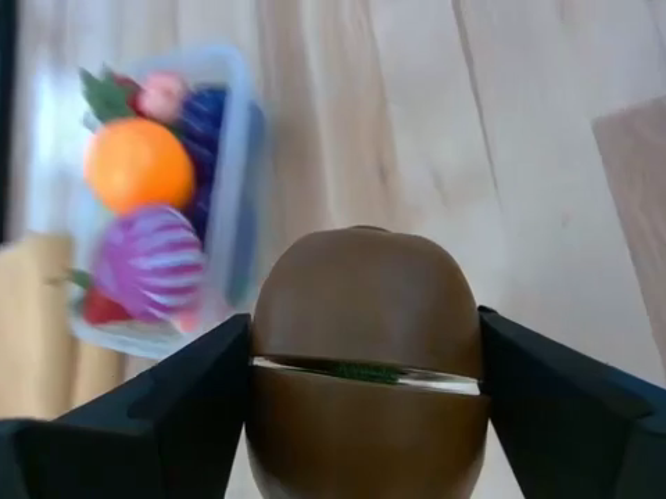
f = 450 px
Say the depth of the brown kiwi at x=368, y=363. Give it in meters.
I'd say 0.081 m.
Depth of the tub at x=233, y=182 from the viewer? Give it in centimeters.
The tub at x=233, y=182 sits about 22.5 cm away.
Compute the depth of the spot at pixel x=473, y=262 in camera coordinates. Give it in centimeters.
21.0 cm.
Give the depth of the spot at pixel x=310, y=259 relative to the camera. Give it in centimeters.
Close to 9.2 cm.
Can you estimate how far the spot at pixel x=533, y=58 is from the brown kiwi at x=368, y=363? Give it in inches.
It comes to 7.5 in.
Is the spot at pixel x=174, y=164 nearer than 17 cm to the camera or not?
no
